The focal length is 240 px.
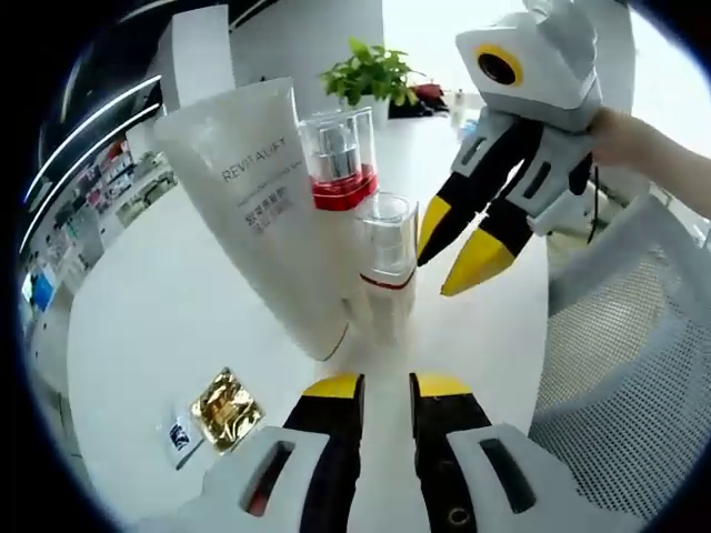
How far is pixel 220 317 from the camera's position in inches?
8.39

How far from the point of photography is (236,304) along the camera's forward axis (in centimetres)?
22.4

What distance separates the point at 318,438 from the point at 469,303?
0.19 metres

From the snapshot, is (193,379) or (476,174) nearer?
(476,174)

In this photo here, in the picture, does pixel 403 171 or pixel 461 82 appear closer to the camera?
pixel 403 171

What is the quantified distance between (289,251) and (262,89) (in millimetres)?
66

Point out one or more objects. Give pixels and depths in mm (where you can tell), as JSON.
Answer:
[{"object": "gold sachet", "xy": [226, 408], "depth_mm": 146}, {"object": "white mesh chair", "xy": [622, 366]}, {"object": "small clear-capped bottle", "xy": [386, 261]}, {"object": "potted plant", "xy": [372, 72], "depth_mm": 611}, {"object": "white REVITALIFT tube", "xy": [261, 211], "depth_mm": 73}, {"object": "white round table", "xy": [144, 321]}]

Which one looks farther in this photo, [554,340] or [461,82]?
[461,82]

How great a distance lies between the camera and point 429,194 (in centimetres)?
35.4

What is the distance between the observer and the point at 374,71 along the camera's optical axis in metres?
0.61

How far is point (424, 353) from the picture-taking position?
7.12 inches

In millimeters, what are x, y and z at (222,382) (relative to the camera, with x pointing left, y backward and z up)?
(142, -163, -99)

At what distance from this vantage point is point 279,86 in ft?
0.21

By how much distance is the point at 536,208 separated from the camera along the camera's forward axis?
9.6 cm

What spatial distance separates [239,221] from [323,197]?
5.2cm

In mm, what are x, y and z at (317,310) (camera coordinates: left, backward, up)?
(32, -119, -19)

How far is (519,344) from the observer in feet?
0.58

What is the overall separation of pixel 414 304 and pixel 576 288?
183 millimetres
